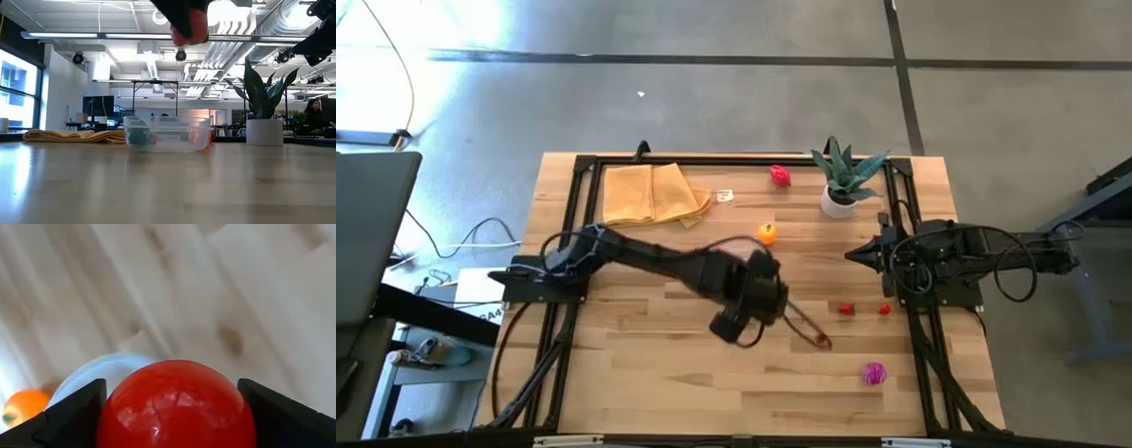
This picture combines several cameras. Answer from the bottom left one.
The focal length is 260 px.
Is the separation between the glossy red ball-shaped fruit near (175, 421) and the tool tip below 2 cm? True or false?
false
